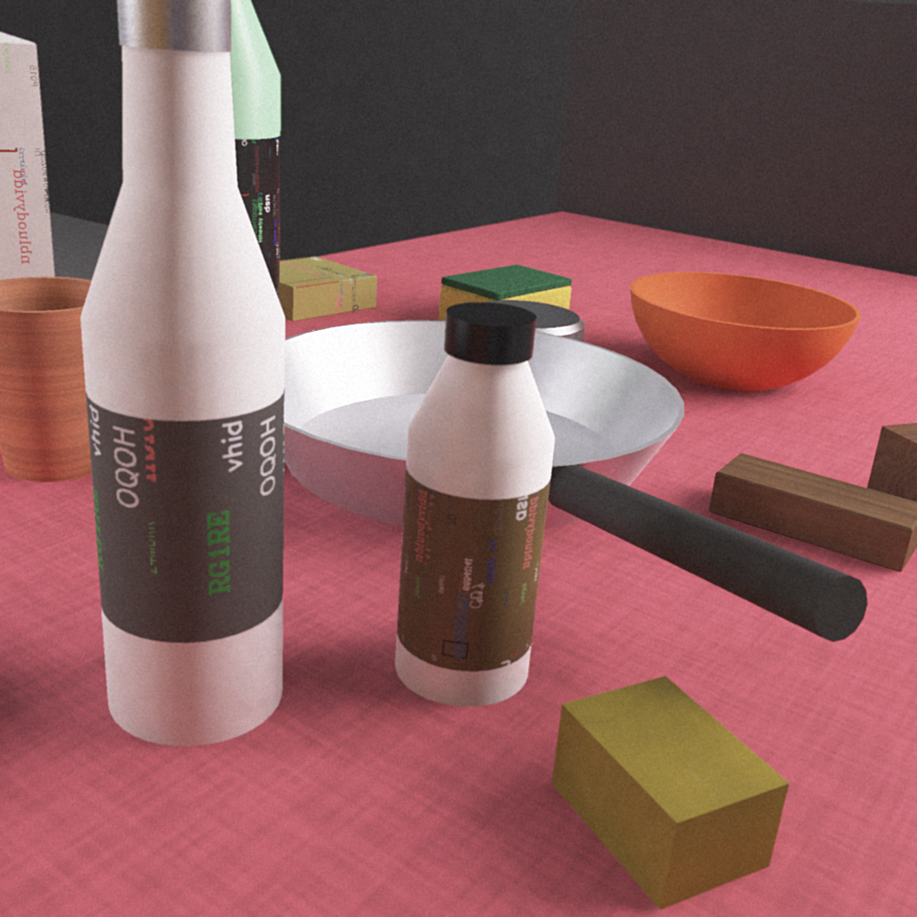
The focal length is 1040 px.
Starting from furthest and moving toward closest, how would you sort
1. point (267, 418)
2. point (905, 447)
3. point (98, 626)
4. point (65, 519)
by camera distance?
point (905, 447) → point (65, 519) → point (98, 626) → point (267, 418)

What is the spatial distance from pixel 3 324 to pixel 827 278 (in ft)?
2.910

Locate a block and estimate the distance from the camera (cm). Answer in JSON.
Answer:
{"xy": [668, 789], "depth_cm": 29.5}

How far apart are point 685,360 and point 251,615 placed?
45.3 centimetres

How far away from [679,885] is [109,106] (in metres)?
4.412

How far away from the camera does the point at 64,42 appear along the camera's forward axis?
165.29 inches

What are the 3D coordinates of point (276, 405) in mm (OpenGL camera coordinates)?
(-56, 16, -322)

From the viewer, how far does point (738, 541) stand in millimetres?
364

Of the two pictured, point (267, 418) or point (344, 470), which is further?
point (344, 470)

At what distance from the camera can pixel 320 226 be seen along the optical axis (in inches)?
148.94

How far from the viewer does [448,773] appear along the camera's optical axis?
341 mm

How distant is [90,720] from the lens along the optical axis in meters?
0.353

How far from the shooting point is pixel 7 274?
1.898ft

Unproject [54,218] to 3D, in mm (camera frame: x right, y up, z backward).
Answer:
(-1711, 1016, -4426)

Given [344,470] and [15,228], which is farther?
[15,228]

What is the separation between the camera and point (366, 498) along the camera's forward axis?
1.630ft

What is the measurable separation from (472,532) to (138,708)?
124 mm

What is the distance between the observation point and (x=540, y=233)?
124.0 centimetres
